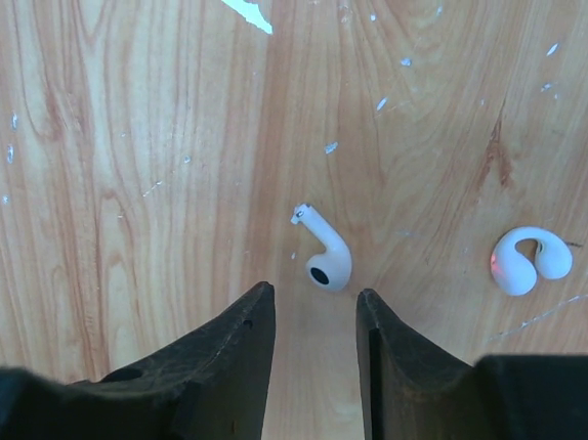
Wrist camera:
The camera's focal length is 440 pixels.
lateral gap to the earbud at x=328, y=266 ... Right: 0.2 inches.
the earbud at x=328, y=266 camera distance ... 6.4 inches.
